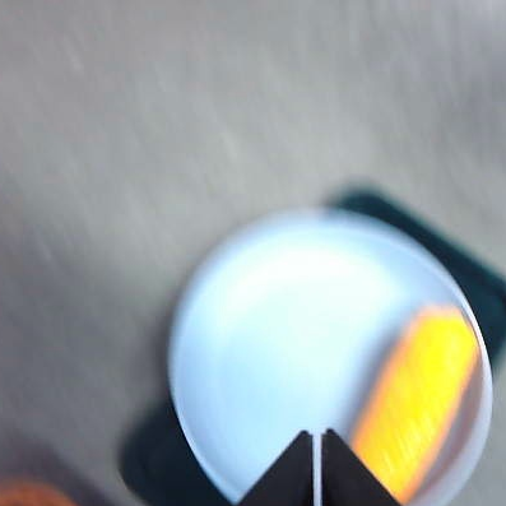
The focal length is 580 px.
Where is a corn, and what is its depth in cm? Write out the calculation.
Pixel: (408, 414)
Edges: (378, 380), (454, 418)
Size in pixels = √((454 - 378)² + (418 - 380)²) = 85 px
Physical size ≈ 5.5 cm
Distance from the camera = focal length · physical size / size in pixels = 580 · 5.5 / 85 = 37.5 cm
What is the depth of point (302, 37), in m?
0.504
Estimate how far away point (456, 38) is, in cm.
52.1
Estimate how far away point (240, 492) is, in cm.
34.2
